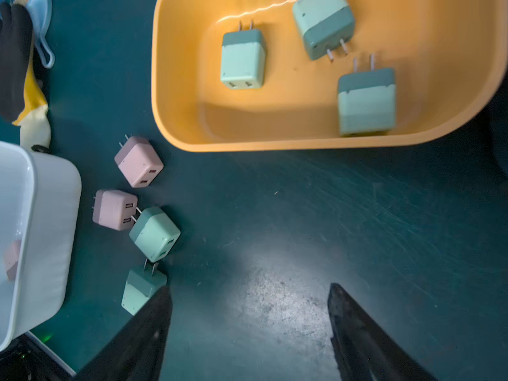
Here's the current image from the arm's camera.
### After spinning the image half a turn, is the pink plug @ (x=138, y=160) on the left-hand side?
no

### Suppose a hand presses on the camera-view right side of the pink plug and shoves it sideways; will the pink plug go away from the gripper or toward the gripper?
away from the gripper

